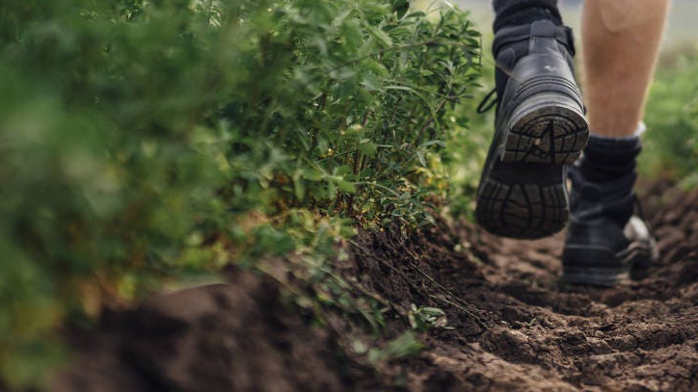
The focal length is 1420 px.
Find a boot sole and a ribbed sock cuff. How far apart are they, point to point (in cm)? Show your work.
Boot sole: at (531, 170), depth ≈ 178.9 cm
Ribbed sock cuff: at (525, 1), depth ≈ 183.7 cm
Gap across the image ≈ 21.7 cm
Depth gap = 183.7 − 178.9 = 4.8 cm
Straight-line distance = √(gap across the image² + depth gap²) = √(21.7² + 4.8²) = 22.2 cm
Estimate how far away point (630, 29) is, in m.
1.868
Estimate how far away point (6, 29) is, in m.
1.263
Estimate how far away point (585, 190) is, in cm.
204.6
